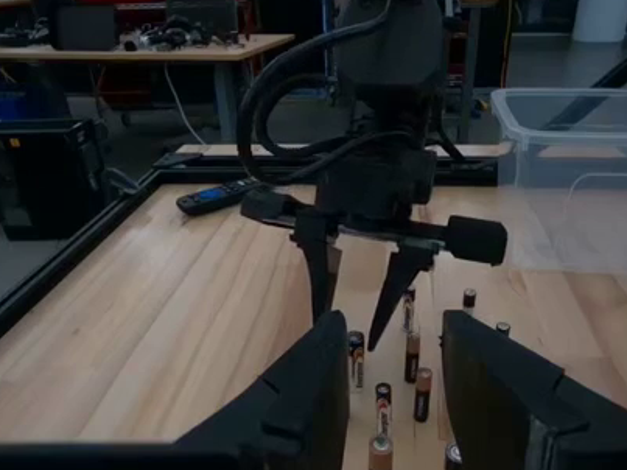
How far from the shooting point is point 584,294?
0.467 meters

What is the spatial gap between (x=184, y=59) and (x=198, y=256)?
208.7 cm

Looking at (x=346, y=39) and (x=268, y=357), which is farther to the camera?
(x=268, y=357)

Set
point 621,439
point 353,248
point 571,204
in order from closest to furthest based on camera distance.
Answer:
1. point 621,439
2. point 571,204
3. point 353,248

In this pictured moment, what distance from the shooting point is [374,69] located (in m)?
0.280

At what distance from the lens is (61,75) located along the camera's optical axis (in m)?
3.488

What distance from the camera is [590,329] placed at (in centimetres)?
42.3

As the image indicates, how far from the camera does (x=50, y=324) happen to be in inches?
18.78

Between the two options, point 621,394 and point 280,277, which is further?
point 280,277

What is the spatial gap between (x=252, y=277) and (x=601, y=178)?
1.146ft

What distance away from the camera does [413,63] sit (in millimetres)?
277

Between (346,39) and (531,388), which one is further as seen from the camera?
(346,39)

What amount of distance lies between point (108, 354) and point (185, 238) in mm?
205

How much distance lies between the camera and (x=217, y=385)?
1.293ft

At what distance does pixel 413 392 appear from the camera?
1.227 ft

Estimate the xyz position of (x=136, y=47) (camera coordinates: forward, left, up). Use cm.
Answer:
(260.6, 89.1, 94.5)

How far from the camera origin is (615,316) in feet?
1.431

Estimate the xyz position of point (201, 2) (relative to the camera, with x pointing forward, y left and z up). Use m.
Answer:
(3.035, 0.657, 1.372)

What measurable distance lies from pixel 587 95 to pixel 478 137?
2844 mm

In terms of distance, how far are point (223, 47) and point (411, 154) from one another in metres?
2.476

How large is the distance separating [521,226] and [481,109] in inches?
133.52

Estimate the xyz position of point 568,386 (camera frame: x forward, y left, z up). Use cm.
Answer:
(6.8, -3.6, -2.1)

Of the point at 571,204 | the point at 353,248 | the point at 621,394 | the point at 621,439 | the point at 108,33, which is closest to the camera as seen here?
the point at 621,439
